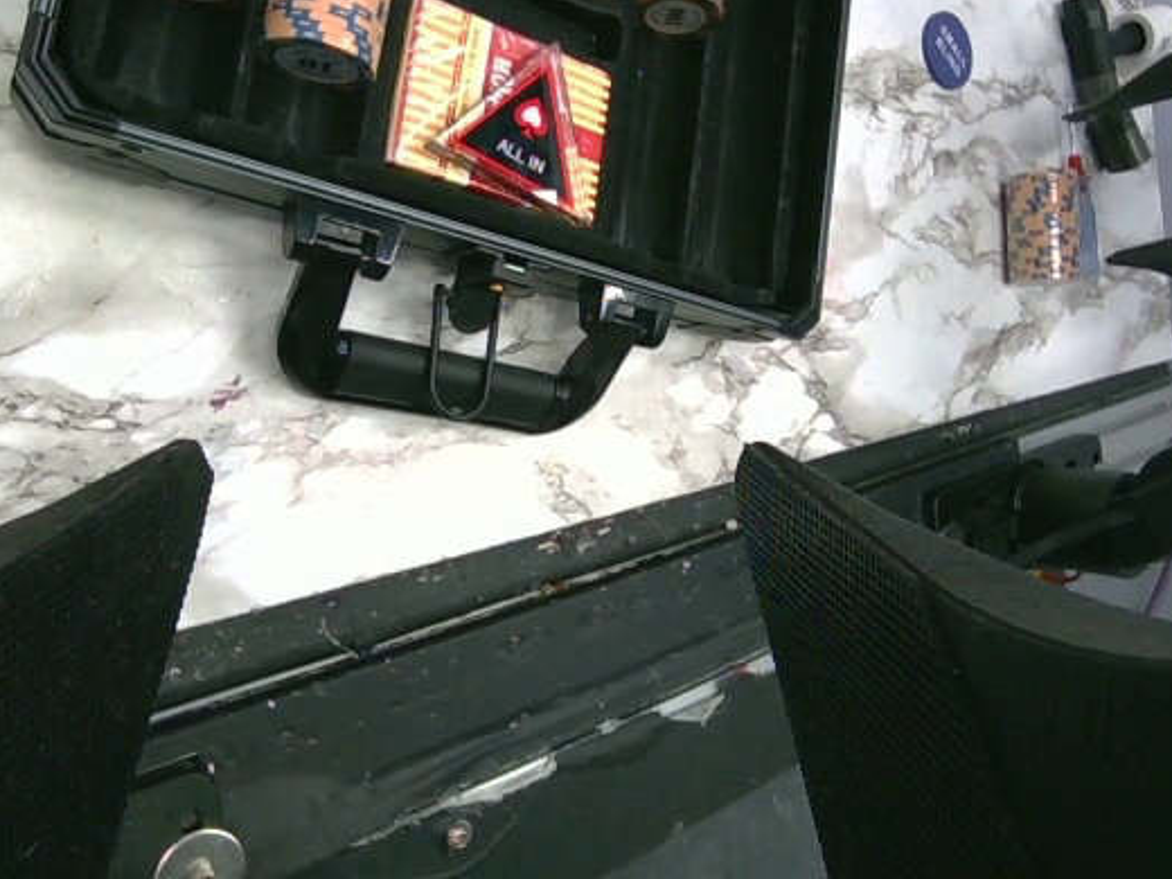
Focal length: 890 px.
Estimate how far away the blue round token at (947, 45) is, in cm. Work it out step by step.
Actual size ≈ 4.8 cm
Opposite edges: (947, 12), (947, 89)
Size in pixels = 89 − 12 = 77 px
Distance = focal length × actual size / size in pixels = 890 × 4.8 / 77 = 55.5 cm
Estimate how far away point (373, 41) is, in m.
0.293
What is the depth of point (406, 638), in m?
0.342
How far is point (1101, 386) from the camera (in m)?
0.634
